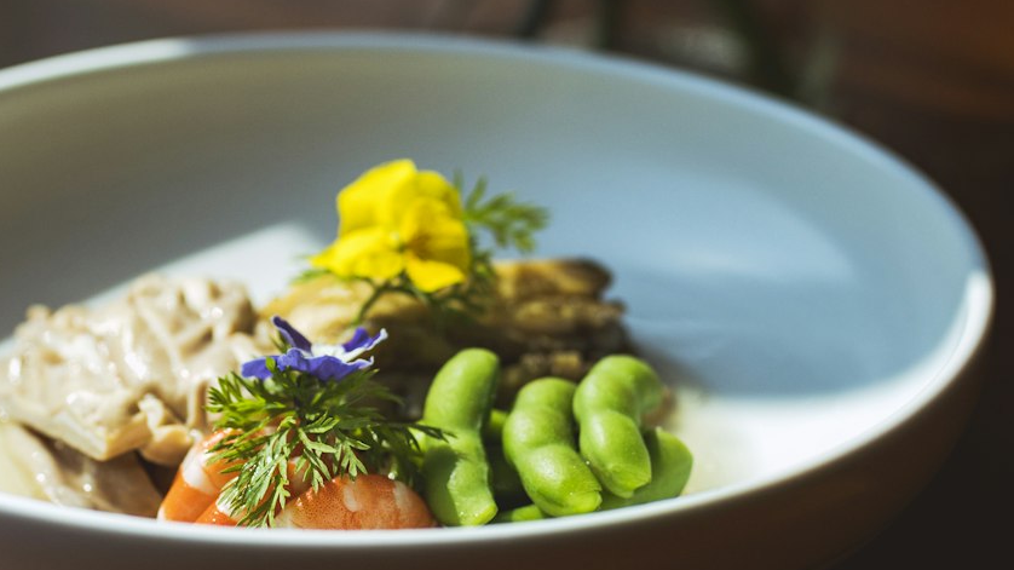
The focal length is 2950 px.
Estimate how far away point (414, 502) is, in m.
0.547
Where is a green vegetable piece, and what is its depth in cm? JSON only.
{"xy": [460, 438], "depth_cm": 56.3}
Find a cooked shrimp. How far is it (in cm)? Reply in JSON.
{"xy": [357, 506], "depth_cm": 54.1}
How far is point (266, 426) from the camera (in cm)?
55.6
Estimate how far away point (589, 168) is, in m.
0.699
